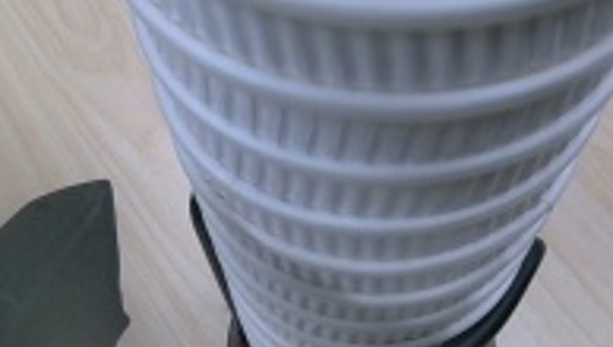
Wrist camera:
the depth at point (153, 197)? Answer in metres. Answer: approximately 0.329 metres
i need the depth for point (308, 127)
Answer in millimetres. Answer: approximately 89 millimetres
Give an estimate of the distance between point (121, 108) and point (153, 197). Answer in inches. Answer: approximately 2.2 inches
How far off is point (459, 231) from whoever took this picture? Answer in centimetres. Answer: approximately 11.0 centimetres
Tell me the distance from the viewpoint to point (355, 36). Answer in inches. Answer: approximately 2.9 inches
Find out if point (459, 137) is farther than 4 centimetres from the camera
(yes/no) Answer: yes
